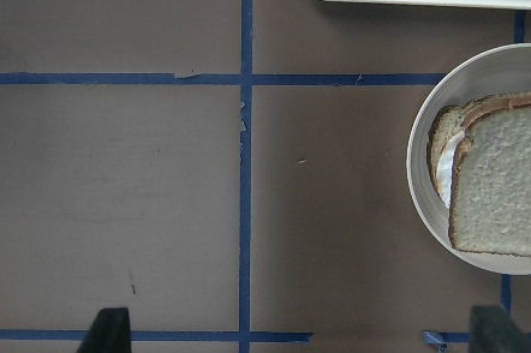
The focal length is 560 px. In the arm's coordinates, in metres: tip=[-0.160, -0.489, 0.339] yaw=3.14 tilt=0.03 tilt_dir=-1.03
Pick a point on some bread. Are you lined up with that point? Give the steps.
Bread: pixel (519, 198)
Spot straight below the gripper: (271, 154)
Gap right in the image ≈ 0.195 m
Gap up in the image ≈ -0.028 m
Image right, in the arm's axes = (cos(yaw), sin(yaw)) = (cos(3.14), sin(3.14)) = (-1.000, 0.002)
Image up, in the arm's axes = (-sin(yaw), cos(yaw)) = (-0.002, -1.000)
Move = gap right × image right + gap up × image up = 0.195 × (-1.000, 0.002) + (-0.028) × (-0.002, -1.000) = (-0.195, 0.028) m
New position = tip + move = (-0.160, -0.489) + (-0.195, 0.028) = (-0.355, -0.461) m
Distance to move = √((-0.195)² + 0.028²) = 0.197 m
Lined up (within 0.02 m)? 0.197 ≥ 0.02, so no
